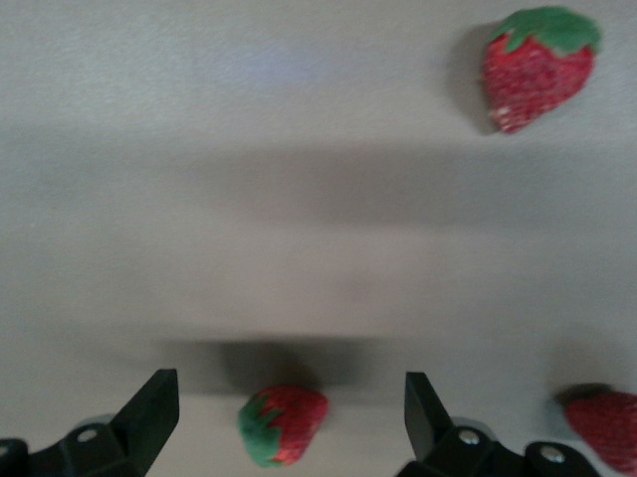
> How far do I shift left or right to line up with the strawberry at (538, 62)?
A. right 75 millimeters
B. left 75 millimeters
A
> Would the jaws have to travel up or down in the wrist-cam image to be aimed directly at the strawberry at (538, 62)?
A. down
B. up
B
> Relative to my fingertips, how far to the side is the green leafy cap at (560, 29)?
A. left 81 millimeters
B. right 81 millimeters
B
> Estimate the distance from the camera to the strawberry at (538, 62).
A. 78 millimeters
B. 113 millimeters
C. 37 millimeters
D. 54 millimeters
B
